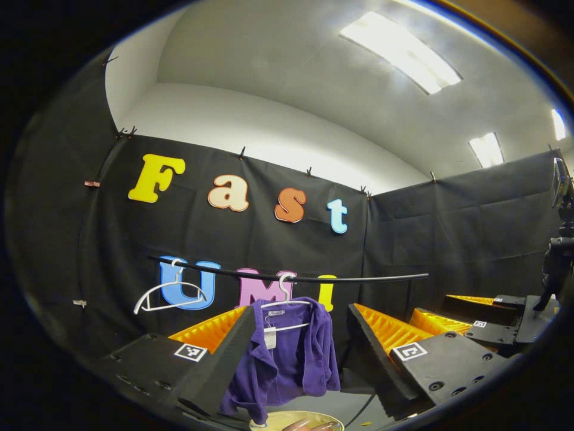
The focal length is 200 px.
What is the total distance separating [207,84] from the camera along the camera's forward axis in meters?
1.772

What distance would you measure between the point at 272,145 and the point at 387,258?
1498 mm

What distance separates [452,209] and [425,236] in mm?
295

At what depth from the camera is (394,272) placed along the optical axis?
992 mm

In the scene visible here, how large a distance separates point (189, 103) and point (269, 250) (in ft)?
6.447

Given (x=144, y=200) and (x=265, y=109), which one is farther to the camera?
(x=265, y=109)

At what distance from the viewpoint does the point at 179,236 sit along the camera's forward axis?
2.789 feet

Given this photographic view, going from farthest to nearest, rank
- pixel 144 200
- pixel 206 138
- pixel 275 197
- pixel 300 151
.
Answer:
pixel 300 151, pixel 206 138, pixel 275 197, pixel 144 200

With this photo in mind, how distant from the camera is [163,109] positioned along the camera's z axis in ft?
4.662

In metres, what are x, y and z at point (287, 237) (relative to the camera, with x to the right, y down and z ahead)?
(0.001, 0.146, 1.085)

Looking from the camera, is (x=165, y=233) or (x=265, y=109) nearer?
(x=165, y=233)

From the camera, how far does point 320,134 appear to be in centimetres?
199.6

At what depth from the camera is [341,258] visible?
118.3 centimetres

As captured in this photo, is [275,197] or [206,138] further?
[206,138]

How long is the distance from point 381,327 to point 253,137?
1.895 metres

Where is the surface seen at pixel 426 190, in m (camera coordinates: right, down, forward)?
(0.900, -0.193, 0.996)

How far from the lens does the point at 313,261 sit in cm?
110.3

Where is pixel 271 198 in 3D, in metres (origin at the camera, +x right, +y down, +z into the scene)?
(-0.091, -0.114, 1.122)

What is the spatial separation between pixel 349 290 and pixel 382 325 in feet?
4.045

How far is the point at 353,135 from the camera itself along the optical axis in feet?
7.183

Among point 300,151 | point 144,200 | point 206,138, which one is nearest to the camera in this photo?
point 144,200

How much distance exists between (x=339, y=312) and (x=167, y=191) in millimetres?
1354

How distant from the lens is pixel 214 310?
820 millimetres
